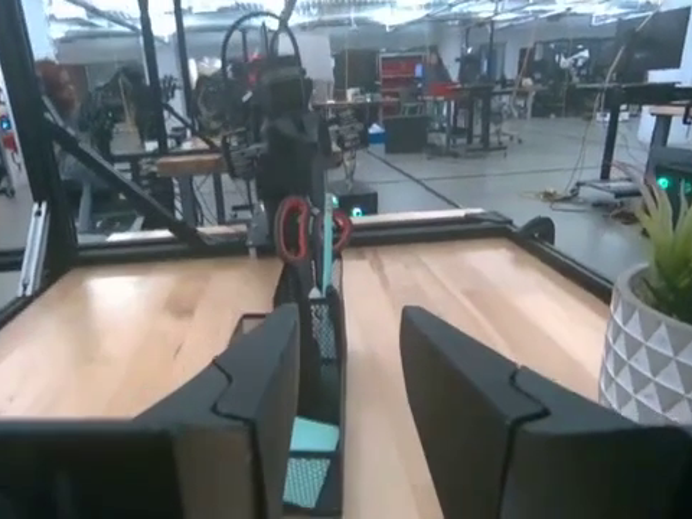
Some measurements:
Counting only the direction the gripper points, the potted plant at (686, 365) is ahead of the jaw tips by 10.6 cm.
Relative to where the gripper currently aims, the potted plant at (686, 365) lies 18.3 cm right and 7.8 cm down.
